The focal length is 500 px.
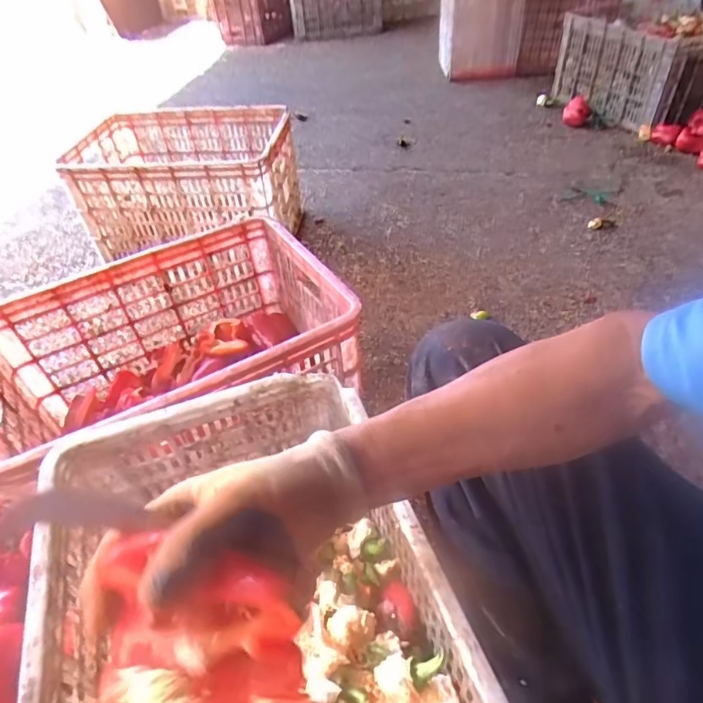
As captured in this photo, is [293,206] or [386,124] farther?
[386,124]

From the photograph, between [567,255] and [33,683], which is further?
[567,255]

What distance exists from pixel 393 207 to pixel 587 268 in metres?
0.475

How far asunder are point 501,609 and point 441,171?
1.067m

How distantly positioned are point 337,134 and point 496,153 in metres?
0.394

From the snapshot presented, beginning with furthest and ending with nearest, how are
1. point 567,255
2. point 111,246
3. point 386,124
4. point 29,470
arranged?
point 386,124 → point 111,246 → point 567,255 → point 29,470

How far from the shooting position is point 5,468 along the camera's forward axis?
0.543 m

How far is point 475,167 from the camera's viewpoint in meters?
1.218

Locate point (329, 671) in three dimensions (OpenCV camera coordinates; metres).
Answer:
(-0.021, 0.300, 0.463)

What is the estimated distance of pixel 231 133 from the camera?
1123 millimetres

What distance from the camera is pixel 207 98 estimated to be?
61.55 inches

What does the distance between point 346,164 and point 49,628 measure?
3.674ft

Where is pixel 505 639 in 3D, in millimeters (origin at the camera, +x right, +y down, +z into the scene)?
(147, 275, 473)

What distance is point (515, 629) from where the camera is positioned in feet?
1.509

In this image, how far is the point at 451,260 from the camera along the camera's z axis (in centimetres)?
108.5

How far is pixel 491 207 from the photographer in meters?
1.135

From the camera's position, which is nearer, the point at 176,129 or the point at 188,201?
the point at 188,201

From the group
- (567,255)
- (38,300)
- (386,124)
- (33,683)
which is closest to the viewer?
(33,683)

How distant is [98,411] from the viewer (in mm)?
859

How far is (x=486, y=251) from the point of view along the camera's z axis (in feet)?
3.593

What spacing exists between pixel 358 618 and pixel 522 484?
9.20 inches

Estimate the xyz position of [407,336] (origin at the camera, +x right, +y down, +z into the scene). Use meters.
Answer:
(0.111, -0.029, 1.002)

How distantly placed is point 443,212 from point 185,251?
2.013 ft
